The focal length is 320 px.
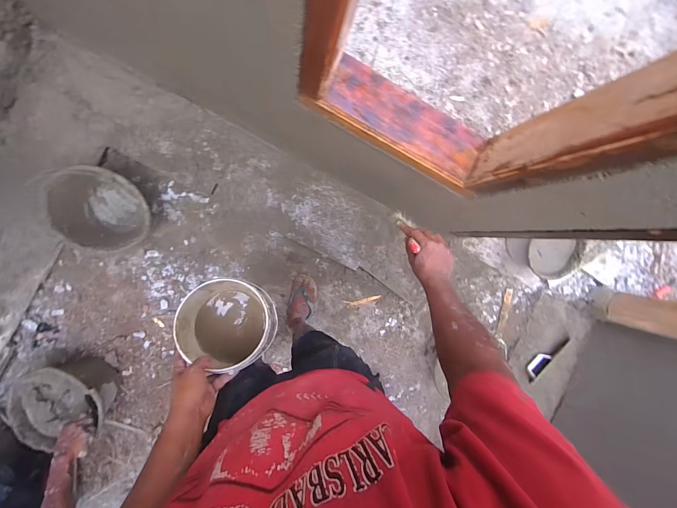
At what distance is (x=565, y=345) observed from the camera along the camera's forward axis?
1559 millimetres

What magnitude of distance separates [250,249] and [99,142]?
0.64 m

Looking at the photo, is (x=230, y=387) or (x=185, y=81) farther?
(x=185, y=81)

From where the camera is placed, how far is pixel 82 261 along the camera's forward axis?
123.2 centimetres

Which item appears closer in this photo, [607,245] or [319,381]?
[319,381]

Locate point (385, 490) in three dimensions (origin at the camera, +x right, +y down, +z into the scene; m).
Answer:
(0.036, 0.180, 0.246)

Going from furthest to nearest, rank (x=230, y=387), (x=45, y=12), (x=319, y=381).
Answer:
(x=45, y=12), (x=230, y=387), (x=319, y=381)

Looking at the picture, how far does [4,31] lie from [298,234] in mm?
1105

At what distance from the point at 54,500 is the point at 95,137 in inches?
44.85

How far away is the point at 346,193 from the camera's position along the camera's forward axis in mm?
1315

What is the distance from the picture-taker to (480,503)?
0.726ft

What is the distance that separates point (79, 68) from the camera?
1.12 metres

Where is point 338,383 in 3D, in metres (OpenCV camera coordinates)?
(0.000, 0.203, 0.507)

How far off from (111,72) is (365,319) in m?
1.33

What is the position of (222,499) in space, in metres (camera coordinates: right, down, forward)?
(-0.106, 0.224, 0.296)

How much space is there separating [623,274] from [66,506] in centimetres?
236.9

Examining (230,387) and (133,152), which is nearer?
(230,387)

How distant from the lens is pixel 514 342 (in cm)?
153.2

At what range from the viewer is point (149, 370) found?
133.9 centimetres

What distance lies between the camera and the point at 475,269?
58.98 inches

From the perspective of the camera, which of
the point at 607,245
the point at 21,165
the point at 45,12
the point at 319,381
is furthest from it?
the point at 607,245

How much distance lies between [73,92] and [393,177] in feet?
3.93

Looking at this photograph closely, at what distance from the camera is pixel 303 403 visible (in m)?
0.44
